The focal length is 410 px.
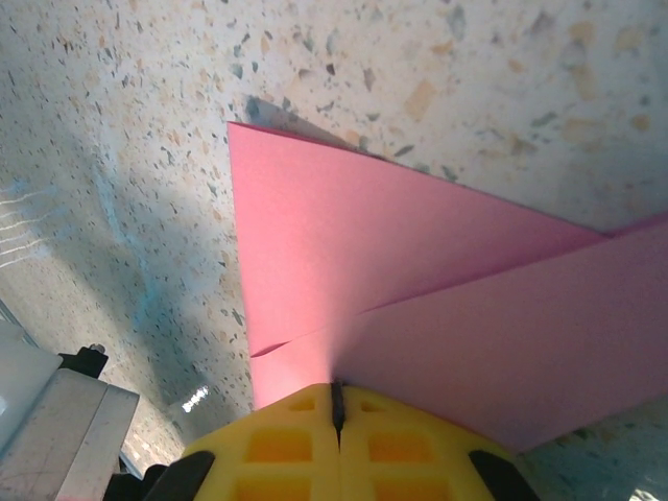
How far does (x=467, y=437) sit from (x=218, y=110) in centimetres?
7.6

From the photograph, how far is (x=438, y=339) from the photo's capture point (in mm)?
67

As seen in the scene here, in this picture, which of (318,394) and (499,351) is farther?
(318,394)

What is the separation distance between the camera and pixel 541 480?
0.218 ft

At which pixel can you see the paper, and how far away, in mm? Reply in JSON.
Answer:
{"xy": [416, 283], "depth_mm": 66}

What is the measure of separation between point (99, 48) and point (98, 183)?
0.167 ft

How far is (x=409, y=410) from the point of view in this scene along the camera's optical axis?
7.6cm

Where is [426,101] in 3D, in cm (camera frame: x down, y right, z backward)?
(-2.0, 1.2, -5.4)

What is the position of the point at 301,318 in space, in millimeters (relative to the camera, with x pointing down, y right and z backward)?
(14, -8, -90)

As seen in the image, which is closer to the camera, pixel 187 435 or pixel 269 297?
pixel 269 297

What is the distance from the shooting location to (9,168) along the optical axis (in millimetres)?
213

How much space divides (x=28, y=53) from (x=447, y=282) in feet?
0.517

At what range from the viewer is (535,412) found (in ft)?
0.199

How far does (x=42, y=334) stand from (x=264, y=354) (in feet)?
1.257

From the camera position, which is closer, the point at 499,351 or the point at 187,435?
the point at 499,351

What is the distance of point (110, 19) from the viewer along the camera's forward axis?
95 millimetres

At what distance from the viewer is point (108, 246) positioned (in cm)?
16.0

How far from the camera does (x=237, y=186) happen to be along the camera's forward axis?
85mm
